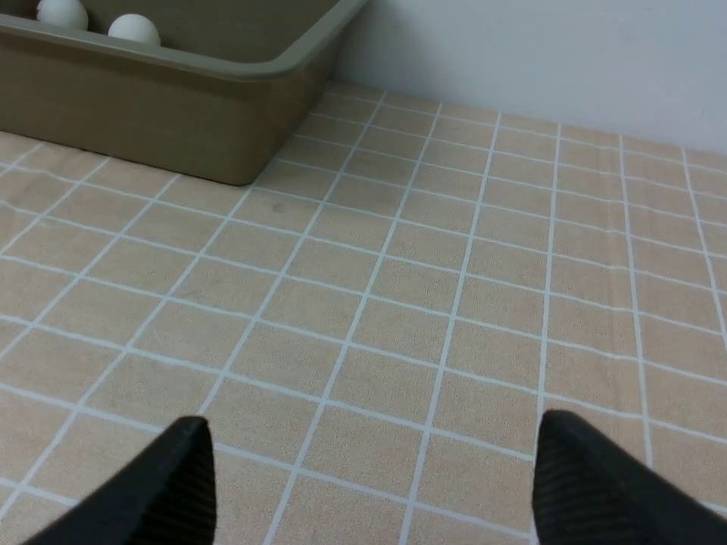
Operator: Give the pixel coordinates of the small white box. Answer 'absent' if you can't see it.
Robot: absent
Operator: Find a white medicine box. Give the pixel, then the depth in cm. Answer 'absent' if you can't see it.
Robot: absent
